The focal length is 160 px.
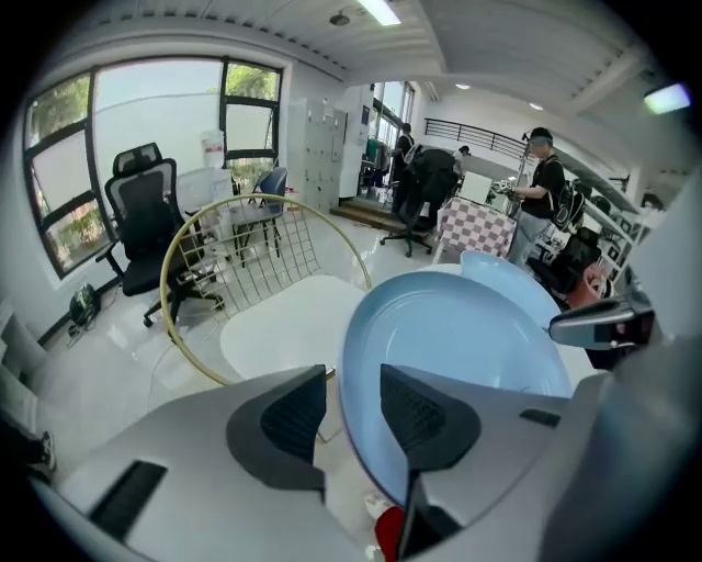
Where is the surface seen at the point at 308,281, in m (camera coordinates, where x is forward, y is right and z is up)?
(0.551, -0.154, 0.008)

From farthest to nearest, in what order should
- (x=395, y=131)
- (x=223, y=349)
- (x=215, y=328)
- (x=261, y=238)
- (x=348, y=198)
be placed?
(x=395, y=131) > (x=348, y=198) > (x=261, y=238) > (x=215, y=328) > (x=223, y=349)

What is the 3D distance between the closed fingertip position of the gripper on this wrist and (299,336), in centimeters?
31.5

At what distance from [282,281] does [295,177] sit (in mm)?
1864

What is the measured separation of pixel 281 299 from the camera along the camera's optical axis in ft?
1.561

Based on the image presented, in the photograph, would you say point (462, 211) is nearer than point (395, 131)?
Yes

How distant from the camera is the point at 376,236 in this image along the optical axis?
7.295 feet

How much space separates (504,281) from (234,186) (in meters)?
2.899

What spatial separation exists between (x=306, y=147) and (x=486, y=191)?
7.481 feet

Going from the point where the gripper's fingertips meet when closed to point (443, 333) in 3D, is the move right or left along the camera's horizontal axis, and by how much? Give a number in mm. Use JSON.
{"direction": "right", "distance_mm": 82}

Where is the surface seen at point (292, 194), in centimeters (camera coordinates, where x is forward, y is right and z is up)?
(212.2, -88.3, 127.4)

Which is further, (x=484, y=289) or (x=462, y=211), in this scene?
(x=462, y=211)

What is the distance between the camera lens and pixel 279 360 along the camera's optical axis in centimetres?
32.1

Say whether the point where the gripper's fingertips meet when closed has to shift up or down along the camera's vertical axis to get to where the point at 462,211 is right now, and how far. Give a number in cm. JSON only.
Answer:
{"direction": "up", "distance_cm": 70.9}

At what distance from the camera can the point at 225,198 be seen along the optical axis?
1467 mm

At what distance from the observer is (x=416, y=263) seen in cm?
173.4

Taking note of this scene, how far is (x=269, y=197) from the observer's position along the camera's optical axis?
437 millimetres

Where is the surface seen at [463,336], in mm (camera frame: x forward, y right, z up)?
(150, 113, -55)

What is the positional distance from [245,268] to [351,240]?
1.227 m

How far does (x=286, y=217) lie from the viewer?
222.0 centimetres

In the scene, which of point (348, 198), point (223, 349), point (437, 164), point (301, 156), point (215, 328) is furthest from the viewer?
point (348, 198)

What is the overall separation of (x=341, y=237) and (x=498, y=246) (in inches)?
66.97

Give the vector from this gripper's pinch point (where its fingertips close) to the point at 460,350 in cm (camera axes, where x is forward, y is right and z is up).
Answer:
(3.3, 9.8, -1.3)

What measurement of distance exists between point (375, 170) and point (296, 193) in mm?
2554

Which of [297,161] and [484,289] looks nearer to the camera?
[484,289]

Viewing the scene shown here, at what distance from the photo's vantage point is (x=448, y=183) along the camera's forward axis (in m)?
1.314

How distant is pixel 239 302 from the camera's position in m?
1.086
